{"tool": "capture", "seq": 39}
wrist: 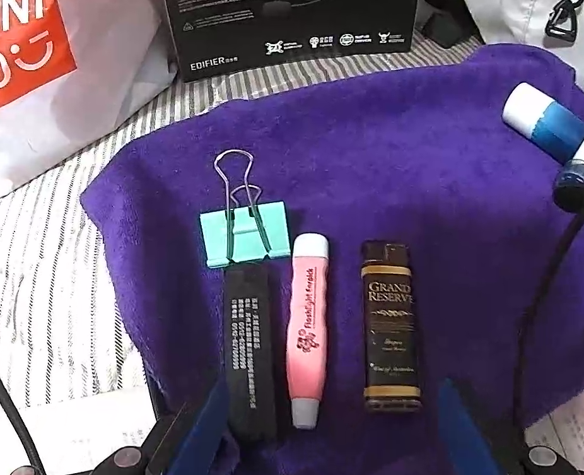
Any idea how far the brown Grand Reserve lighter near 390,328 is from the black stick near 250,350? approximately 5.8 cm
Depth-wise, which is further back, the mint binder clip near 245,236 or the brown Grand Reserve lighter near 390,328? the mint binder clip
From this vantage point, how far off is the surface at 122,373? approximately 16.7 cm
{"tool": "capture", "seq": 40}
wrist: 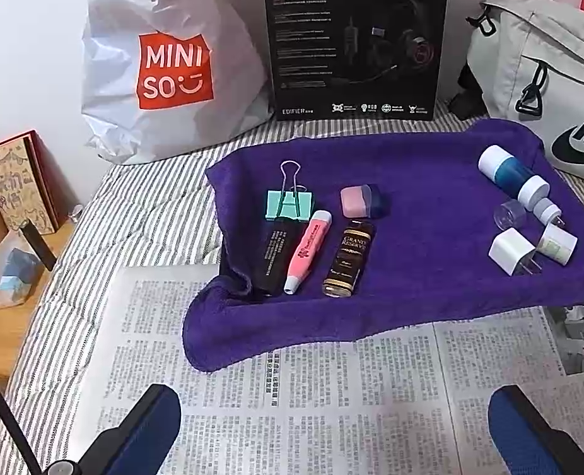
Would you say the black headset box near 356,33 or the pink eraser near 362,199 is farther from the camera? the black headset box
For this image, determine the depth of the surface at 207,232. approximately 36.6 cm
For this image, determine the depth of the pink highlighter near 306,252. approximately 31.0 cm
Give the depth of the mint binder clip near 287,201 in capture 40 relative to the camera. approximately 35.3 cm
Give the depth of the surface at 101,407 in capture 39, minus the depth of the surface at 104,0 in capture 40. -15.1 cm
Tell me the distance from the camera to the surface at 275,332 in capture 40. approximately 26.1 cm
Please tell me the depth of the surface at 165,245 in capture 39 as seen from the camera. approximately 18.0 cm
